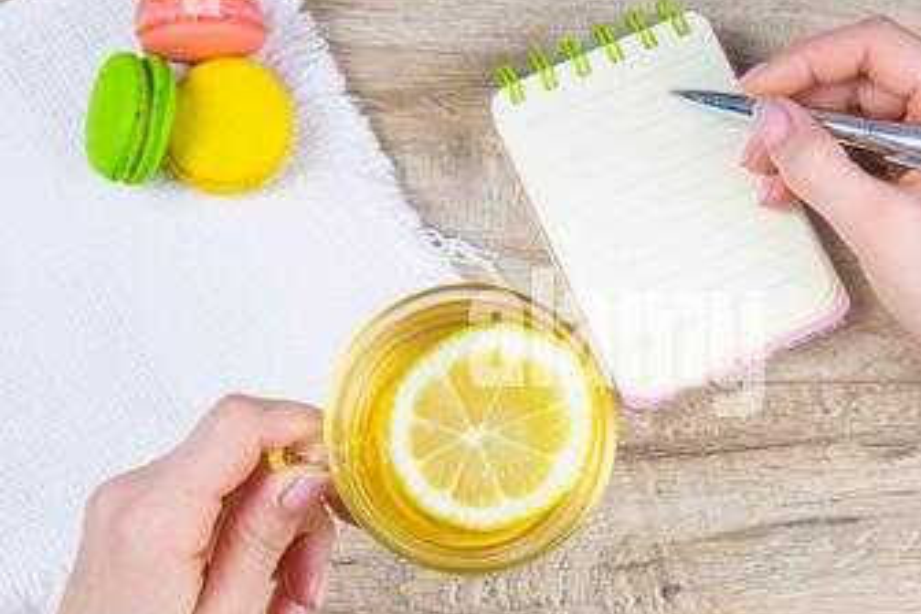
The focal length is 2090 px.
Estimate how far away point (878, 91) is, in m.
0.728
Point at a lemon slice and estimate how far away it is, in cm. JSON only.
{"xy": [492, 426], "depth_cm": 65.1}
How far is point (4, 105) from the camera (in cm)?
74.1
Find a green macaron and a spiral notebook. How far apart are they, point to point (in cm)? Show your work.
Green macaron: at (130, 116), depth: about 70.6 cm
Spiral notebook: at (659, 209), depth: about 74.0 cm
Offset across the image: about 18.2 cm
Depth offset = 74.0 - 70.6 = 3.4 cm
Distance = sqrt(offset across the image^2 + depth offset^2) = sqrt(18.2^2 + 3.4^2) = 18.5 cm
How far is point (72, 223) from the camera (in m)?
0.739
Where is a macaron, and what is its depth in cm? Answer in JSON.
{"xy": [231, 127], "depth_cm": 71.8}
